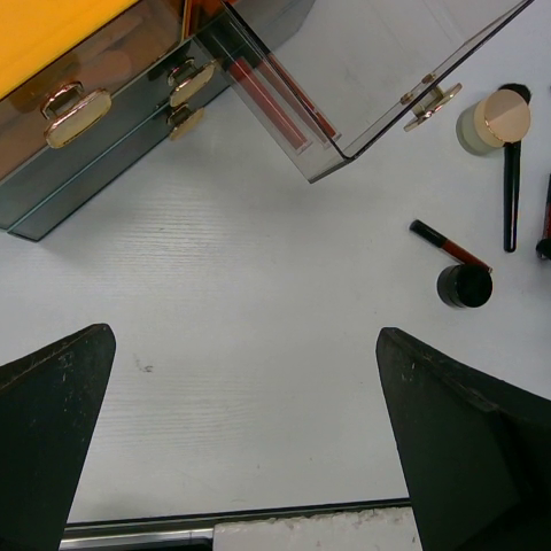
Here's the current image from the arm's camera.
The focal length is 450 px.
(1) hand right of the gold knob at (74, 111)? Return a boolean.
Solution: true
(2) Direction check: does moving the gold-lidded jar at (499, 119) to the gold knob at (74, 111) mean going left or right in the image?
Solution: left
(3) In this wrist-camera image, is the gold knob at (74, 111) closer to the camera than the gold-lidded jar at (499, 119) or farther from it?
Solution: closer
